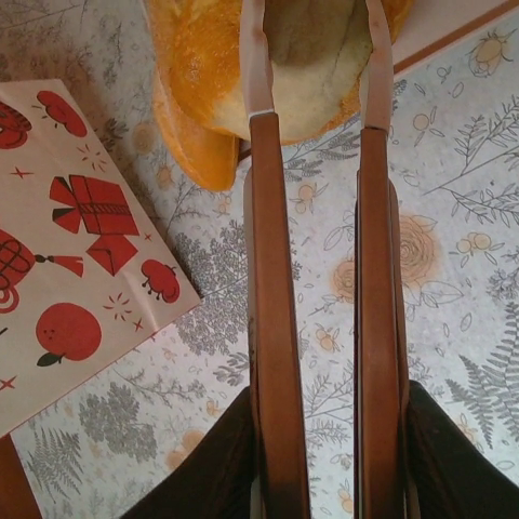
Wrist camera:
Q1. how should the end effector move to reach the orange pastry located at (194, 151), relative to itself
Roughly is fine.
A1. 82 mm to the left / 15 mm up / 198 mm forward

Q2. how should the end effector move to reach the golden bread roll located at (297, 65), relative to itself
Roughly is fine.
A2. 10 mm to the left / 68 mm up / 89 mm forward

Q3. how should the end effector move to reach the pale tray located at (453, 22), relative to itself
Roughly is fine.
A3. 69 mm to the right / 86 mm up / 187 mm forward

